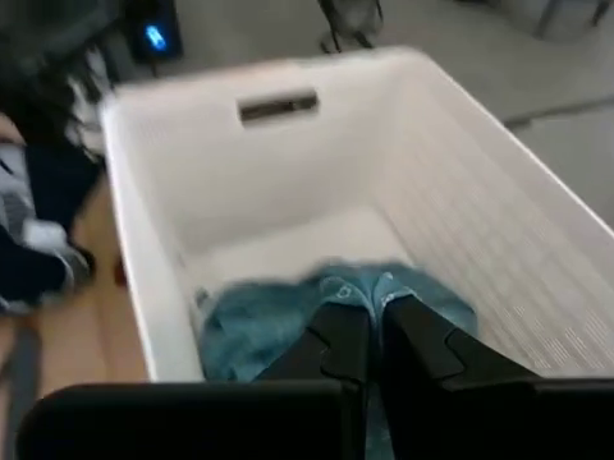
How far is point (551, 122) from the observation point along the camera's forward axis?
222.3cm

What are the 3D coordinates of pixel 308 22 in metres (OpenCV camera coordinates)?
(0.019, -1.404, 2.802)

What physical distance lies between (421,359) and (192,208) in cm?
40.4

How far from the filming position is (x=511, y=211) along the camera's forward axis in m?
0.344

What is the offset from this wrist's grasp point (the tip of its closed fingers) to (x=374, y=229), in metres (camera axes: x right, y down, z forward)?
(0.068, -0.020, 0.421)

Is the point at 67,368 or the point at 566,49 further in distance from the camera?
the point at 566,49

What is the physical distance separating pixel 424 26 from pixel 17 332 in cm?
305.7

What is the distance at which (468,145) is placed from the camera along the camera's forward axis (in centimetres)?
37.3

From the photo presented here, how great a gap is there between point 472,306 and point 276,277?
215mm

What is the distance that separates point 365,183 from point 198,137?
21.7cm

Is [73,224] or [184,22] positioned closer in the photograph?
[73,224]

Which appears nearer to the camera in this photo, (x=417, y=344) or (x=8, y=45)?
(x=417, y=344)

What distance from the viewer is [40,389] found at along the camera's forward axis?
401mm

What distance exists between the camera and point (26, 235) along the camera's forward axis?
46.6 cm

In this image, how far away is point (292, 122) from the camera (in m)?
0.415

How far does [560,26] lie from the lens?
9.728 ft

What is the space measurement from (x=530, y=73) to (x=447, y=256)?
268.2 cm

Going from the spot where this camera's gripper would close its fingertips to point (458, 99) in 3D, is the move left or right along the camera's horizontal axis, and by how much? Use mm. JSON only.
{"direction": "right", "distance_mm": 121}

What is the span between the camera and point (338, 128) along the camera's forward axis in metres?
0.442

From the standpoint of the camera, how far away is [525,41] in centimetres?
281.2

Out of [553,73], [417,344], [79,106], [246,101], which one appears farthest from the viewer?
[553,73]

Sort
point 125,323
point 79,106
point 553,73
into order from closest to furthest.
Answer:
point 125,323
point 79,106
point 553,73

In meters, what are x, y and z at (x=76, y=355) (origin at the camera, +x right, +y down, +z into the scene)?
(-0.224, 0.123, 0.422)

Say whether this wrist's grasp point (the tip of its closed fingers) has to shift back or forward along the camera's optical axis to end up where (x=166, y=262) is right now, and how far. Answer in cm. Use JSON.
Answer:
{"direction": "forward", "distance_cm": 26.7}

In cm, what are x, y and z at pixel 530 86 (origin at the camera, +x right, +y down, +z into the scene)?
(138.2, -89.1, 245.2)

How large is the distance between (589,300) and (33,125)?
59.9 cm

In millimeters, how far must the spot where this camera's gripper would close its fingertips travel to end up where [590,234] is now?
251
